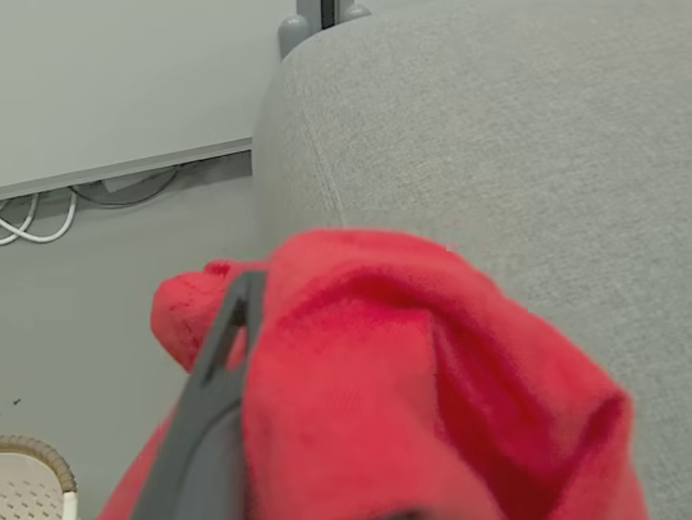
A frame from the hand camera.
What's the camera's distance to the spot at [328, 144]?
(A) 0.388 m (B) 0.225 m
(A) 0.388 m

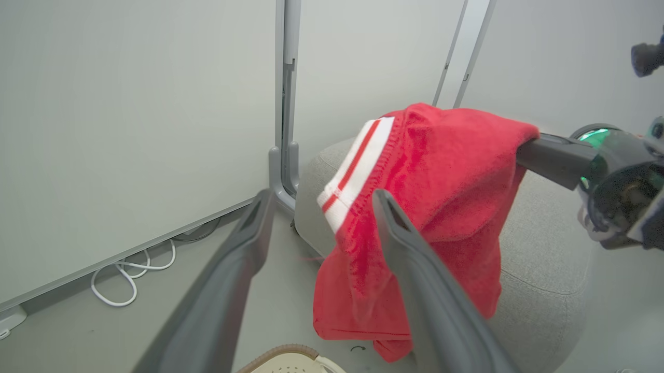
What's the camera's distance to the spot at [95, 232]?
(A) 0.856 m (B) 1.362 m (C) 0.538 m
(C) 0.538 m

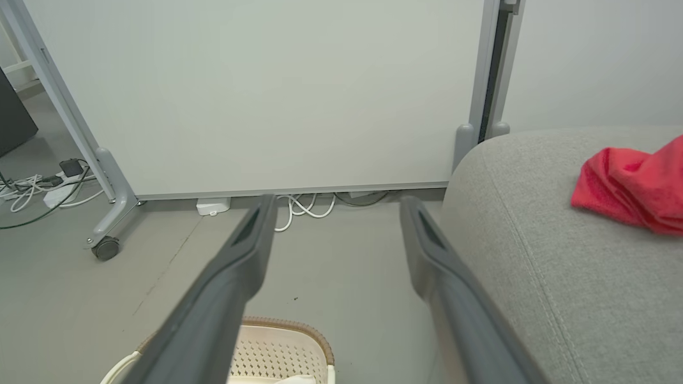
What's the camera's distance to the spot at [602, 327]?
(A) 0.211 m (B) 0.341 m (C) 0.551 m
(A) 0.211 m

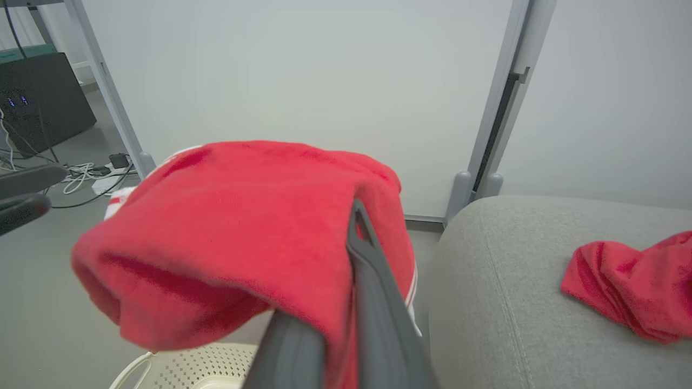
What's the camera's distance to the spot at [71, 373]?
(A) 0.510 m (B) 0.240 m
(A) 0.510 m

